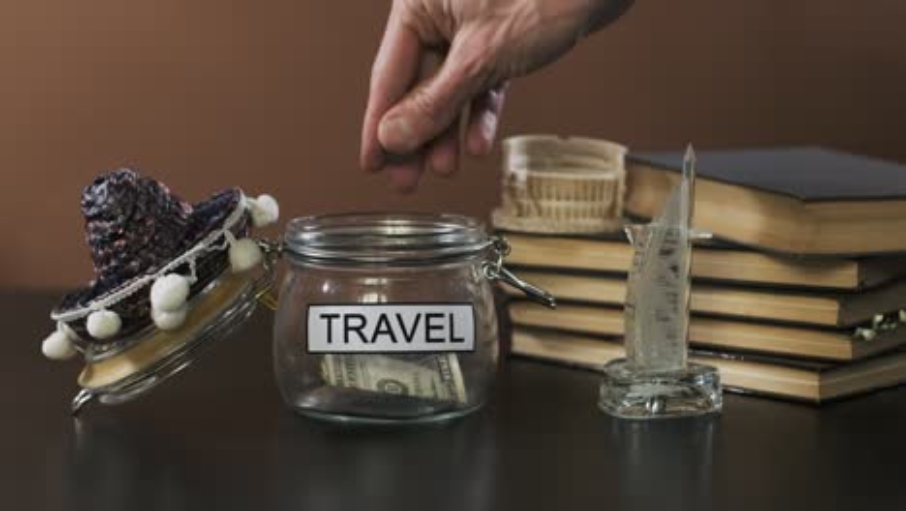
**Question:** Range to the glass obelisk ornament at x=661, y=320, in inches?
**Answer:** 42.4 in

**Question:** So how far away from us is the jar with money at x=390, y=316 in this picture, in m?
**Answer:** 1.024 m

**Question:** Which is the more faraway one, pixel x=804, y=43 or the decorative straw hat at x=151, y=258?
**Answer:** pixel x=804, y=43

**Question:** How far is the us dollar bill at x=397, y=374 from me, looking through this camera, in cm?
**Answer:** 103.2 cm

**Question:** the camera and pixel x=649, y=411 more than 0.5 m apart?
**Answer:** yes

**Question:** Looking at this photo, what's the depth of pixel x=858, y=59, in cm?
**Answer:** 151.0 cm

